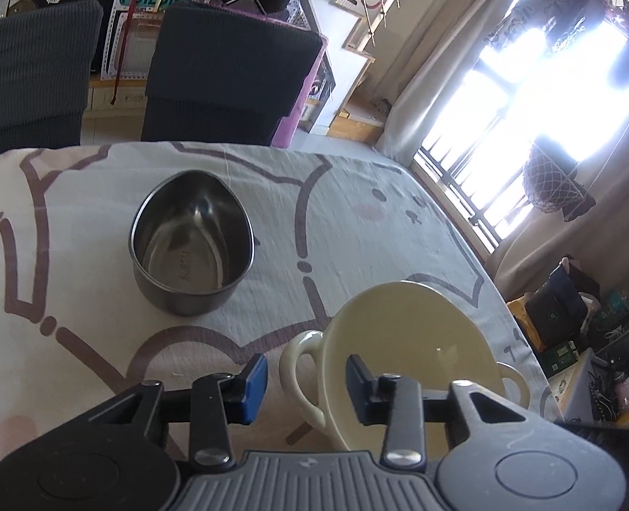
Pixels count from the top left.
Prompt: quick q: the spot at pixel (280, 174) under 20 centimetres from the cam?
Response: no

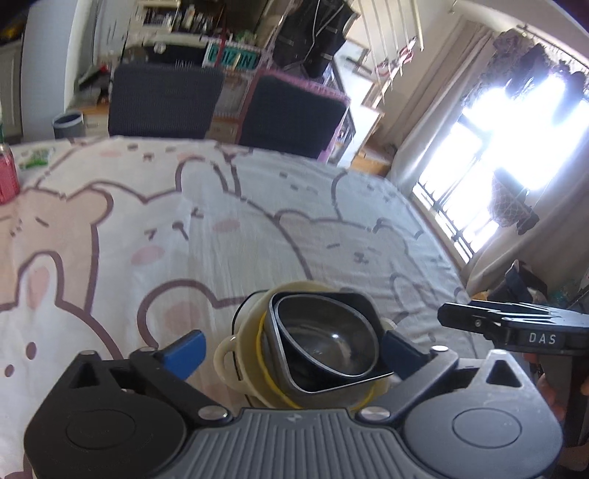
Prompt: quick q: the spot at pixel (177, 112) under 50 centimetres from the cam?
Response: no

